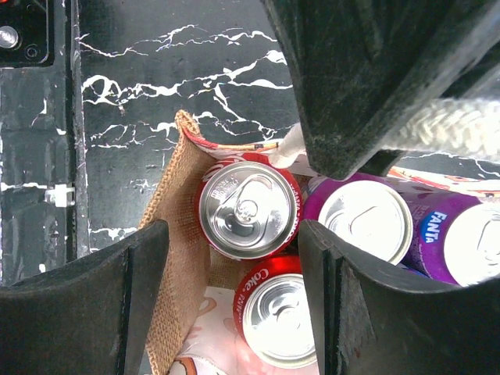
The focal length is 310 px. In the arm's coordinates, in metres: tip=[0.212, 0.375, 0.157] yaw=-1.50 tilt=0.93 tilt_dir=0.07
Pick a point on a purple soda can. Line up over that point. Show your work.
Purple soda can: at (362, 208)
Going straight down, the gripper lands at: (234, 223)
Offset right in the image ≈ 0.071 m
Offset up in the image ≈ 0.008 m
Image right, in the arm's axes = (cos(yaw), sin(yaw)) = (cos(-1.50), sin(-1.50)) = (0.071, -0.997)
Image up, in the arm's axes = (-sin(yaw), cos(yaw)) = (0.997, 0.071)
Move = offset right × image right + offset up × image up = 0.071 × (0.071, -0.997) + 0.008 × (0.997, 0.071) = (0.013, -0.070) m
Target = tip + move = (0.212, 0.375) + (0.013, -0.070) = (0.225, 0.305) m
Distance to move = √(0.013² + (-0.070)²) = 0.071 m
Lined up to begin with (within 0.02 m)? 0.071 ≥ 0.02, so no
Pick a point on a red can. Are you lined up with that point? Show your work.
Red can: at (248, 201)
Going straight down, the gripper lands at: (234, 223)
Offset right in the image ≈ 0.008 m
Offset up in the image ≈ 0.012 m
Image right, in the arm's axes = (cos(yaw), sin(yaw)) = (cos(-1.50), sin(-1.50)) = (0.071, -0.997)
Image up, in the arm's axes = (-sin(yaw), cos(yaw)) = (0.997, 0.071)
Move = offset right × image right + offset up × image up = 0.008 × (0.071, -0.997) + 0.012 × (0.997, 0.071) = (0.013, -0.007) m
Target = tip + move = (0.212, 0.375) + (0.013, -0.007) = (0.225, 0.368) m
Distance to move = √(0.013² + (-0.007)²) = 0.015 m
Lined up (within 0.02 m)? 0.015 < 0.02, so yes
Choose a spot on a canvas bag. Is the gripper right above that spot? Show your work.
Canvas bag: at (166, 205)
Going straight down, the gripper lands at: (234, 223)
Offset right in the image ≈ -0.032 m
Offset up in the image ≈ 0.010 m
Image right, in the arm's axes = (cos(yaw), sin(yaw)) = (cos(-1.50), sin(-1.50)) = (0.071, -0.997)
Image up, in the arm's axes = (-sin(yaw), cos(yaw)) = (0.997, 0.071)
Move = offset right × image right + offset up × image up = -0.032 × (0.071, -0.997) + 0.010 × (0.997, 0.071) = (0.008, 0.033) m
Target = tip + move = (0.212, 0.375) + (0.008, 0.033) = (0.220, 0.408) m
Distance to move = √(0.008² + 0.033²) = 0.034 m
Lined up (within 0.02 m)? 0.034 ≥ 0.02, so no
